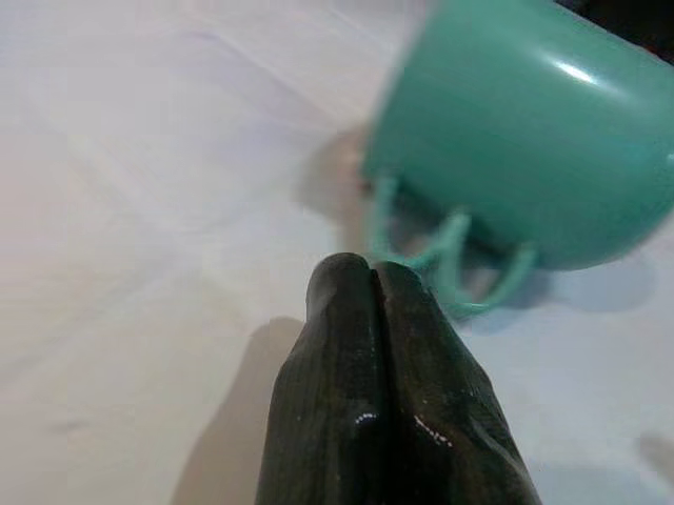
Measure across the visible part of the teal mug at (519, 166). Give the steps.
True span ≈ 8.7 cm
Edge pixels: (390, 99), (647, 234)
Span in pixels = √((647 − 390)² + (234 − 99)²) = 290 px
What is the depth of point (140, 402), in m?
0.101
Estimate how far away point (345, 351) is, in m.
0.063
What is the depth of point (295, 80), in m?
0.228
